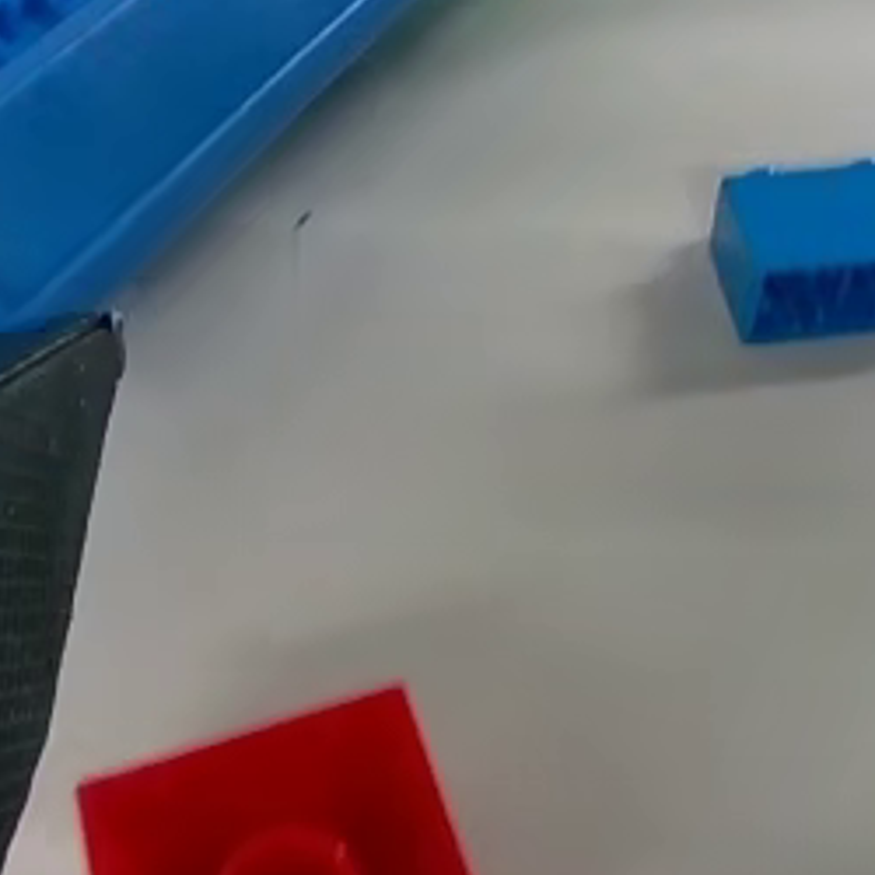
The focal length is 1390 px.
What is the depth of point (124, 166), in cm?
17.3
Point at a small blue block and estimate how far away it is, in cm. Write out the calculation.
Location: (831, 250)
Endpoints: (840, 167), (853, 331)
Span in the image = √((853 - 840)² + (331 - 167)²) = 165 px
Real span ≈ 2.4 cm
Distance from the camera = focal length × real span / span in the image = 1390 × 2.4 / 165 = 20.2 cm
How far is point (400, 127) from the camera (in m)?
0.230
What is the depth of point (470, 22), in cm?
24.9
